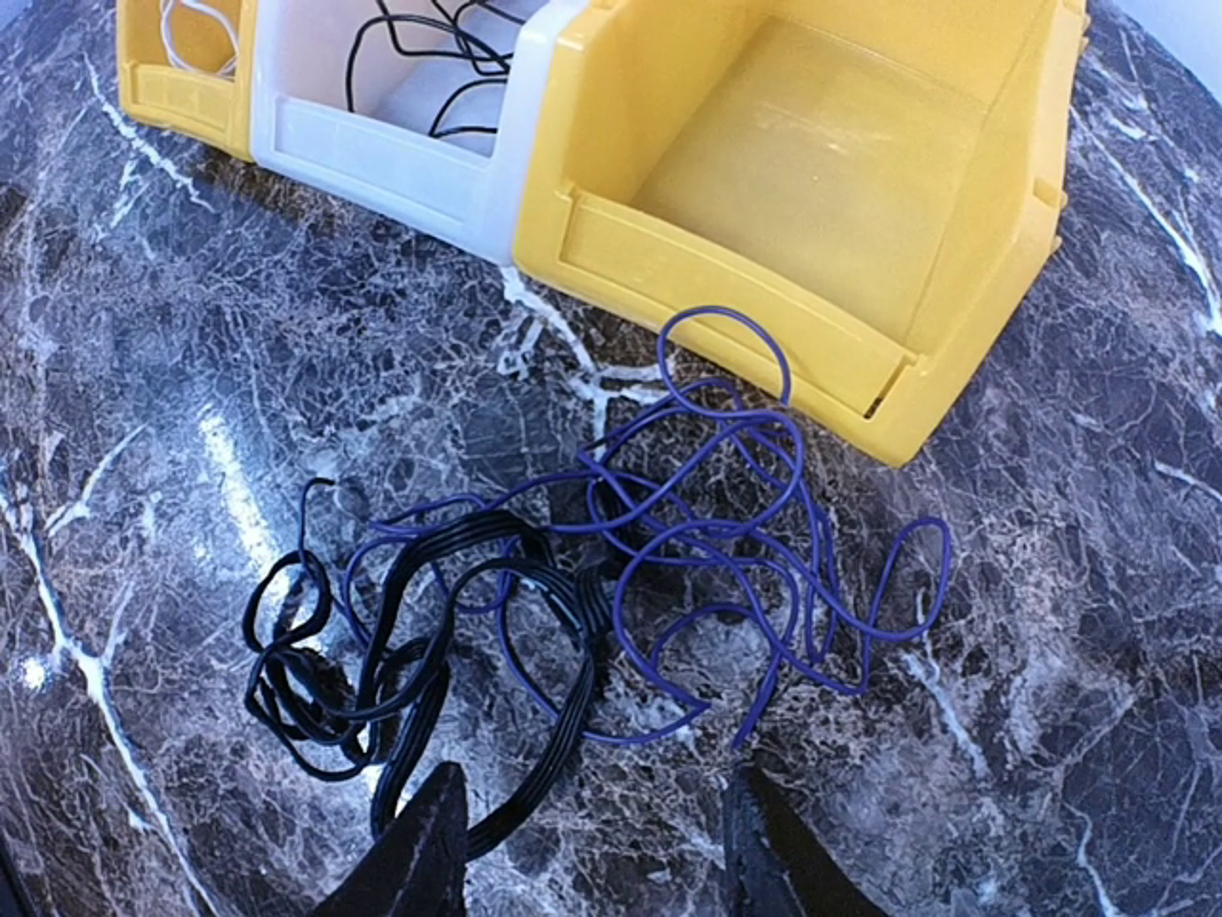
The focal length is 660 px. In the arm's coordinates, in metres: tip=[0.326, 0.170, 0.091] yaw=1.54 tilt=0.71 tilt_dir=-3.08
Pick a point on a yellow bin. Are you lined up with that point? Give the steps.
Yellow bin: at (837, 170)
Where the gripper would land if lowered straight down: (621, 724)
Gap right in the image ≈ 0.080 m
Gap up in the image ≈ 0.175 m
Image right, in the arm's axes = (cos(yaw), sin(yaw)) = (cos(1.54), sin(1.54)) = (0.031, 1.000)
Image up, in the arm's axes = (-sin(yaw), cos(yaw)) = (-1.000, 0.031)
Move = gap right × image right + gap up × image up = 0.080 × (0.031, 1.000) + 0.175 × (-1.000, 0.031) = (-0.173, 0.085) m
Goal = tip + move = (0.326, 0.170) + (-0.173, 0.085) = (0.153, 0.255) m
Length of the move = √((-0.173)² + 0.085²) = 0.193 m
Lined up (within 0.02 m)? 0.193 ≥ 0.02, so no
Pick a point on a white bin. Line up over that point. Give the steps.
White bin: at (455, 186)
Where the gripper would land if lowered straight down: (621, 724)
Gap right in the image ≈ -0.042 m
Gap up in the image ≈ 0.146 m
Image right, in the arm's axes = (cos(yaw), sin(yaw)) = (cos(1.54), sin(1.54)) = (0.031, 1.000)
Image up, in the arm's axes = (-sin(yaw), cos(yaw)) = (-1.000, 0.031)
Move = gap right × image right + gap up × image up = -0.042 × (0.031, 1.000) + 0.146 × (-1.000, 0.031) = (-0.147, -0.037) m
Goal = tip + move = (0.326, 0.170) + (-0.147, -0.037) = (0.179, 0.133) m
Length of the move = √((-0.147)² + (-0.037)²) = 0.152 m
Lined up before the move (within 0.02 m)? 0.152 ≥ 0.02, so no
